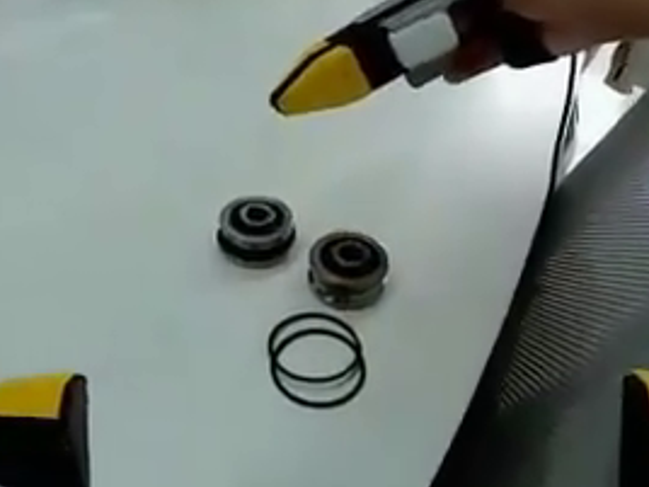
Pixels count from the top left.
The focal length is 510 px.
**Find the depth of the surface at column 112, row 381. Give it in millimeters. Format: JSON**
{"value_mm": 216}

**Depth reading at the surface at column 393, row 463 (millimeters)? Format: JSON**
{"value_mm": 200}

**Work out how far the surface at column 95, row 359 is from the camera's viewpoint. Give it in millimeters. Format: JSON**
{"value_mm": 223}

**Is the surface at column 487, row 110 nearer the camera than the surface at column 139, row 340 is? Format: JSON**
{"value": false}

